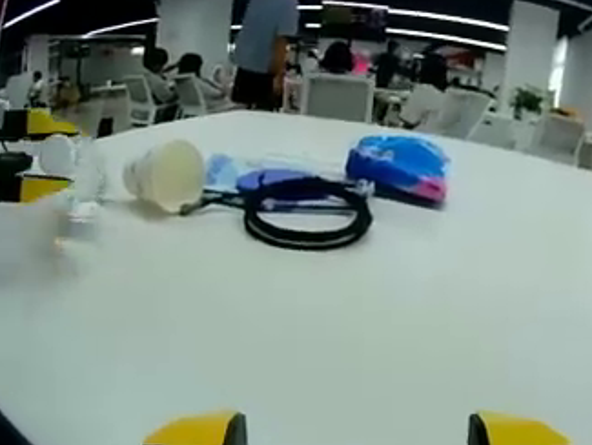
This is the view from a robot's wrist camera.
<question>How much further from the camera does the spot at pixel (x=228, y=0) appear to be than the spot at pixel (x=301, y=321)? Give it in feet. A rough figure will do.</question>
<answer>16 feet, approximately.</answer>
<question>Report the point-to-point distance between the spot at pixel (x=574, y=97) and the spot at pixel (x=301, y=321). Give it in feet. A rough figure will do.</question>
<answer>~20 feet</answer>
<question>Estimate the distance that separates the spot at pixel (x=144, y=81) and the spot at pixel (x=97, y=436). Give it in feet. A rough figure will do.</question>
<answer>Best guess: 12 feet.</answer>
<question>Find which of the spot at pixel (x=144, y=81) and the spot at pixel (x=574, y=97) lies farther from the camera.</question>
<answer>The spot at pixel (x=574, y=97), by depth.</answer>
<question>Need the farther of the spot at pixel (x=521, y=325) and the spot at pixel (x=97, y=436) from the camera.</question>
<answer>The spot at pixel (x=521, y=325) is the farther one.</answer>
